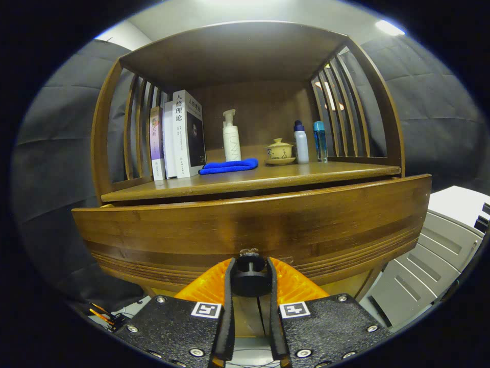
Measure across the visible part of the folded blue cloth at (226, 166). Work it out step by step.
True size ≈ 14.5 cm
Endpoints: (200, 169), (257, 163)
Apparent size = √((257 − 200)² + (169 − 163)²) = 57 px
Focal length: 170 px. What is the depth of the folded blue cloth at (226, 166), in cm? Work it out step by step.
Depth = focal length × true size ÷ apparent size = 170 × 14.5 ÷ 57 = 43.2 cm
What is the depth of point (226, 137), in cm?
42.9
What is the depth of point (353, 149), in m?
0.33
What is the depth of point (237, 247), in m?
0.15
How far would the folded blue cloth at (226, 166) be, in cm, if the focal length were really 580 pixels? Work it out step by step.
Depth = focal length × true size ÷ apparent size = 580 × 14.5 ÷ 57 = 147.5 cm
